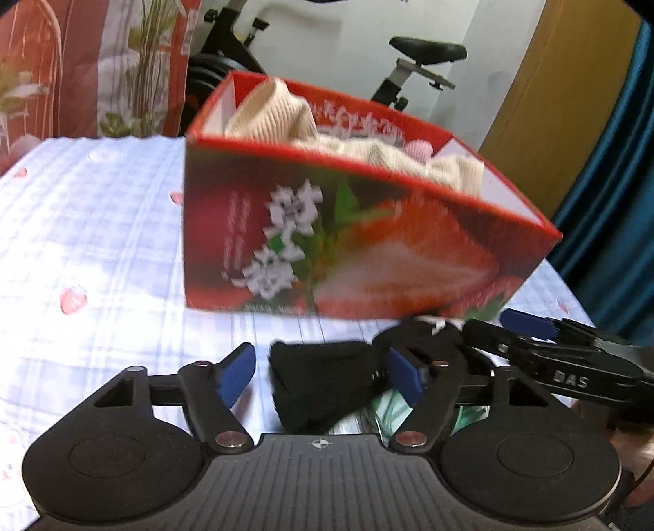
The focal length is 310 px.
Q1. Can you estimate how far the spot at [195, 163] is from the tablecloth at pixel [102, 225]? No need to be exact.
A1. approximately 18 cm

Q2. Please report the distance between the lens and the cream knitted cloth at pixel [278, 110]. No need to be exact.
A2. approximately 20 cm

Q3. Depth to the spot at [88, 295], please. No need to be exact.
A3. approximately 18 cm

